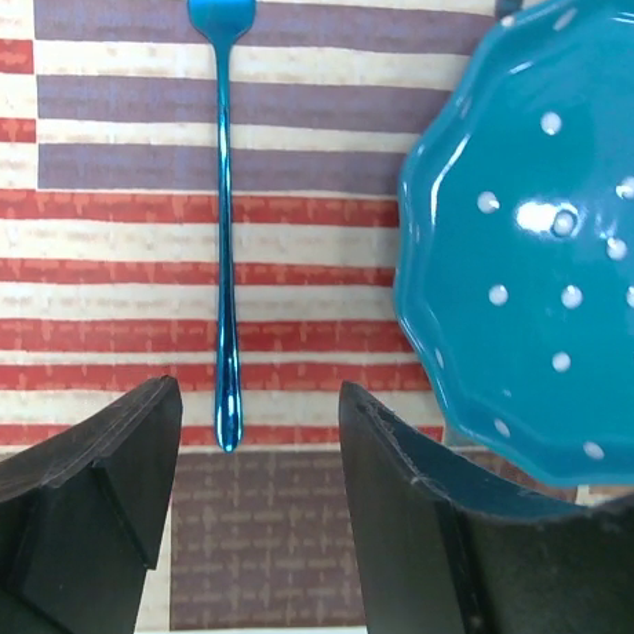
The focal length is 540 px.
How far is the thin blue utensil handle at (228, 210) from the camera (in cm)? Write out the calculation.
Real size ≈ 15.5 cm
Opposite edges: (228, 47), (228, 451)
Apparent size = 451 - 47 = 404 px
Distance = focal length × real size / apparent size = 540 × 15.5 / 404 = 20.7 cm
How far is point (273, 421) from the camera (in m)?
0.226
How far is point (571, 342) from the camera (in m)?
0.219
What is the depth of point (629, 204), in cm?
20.8
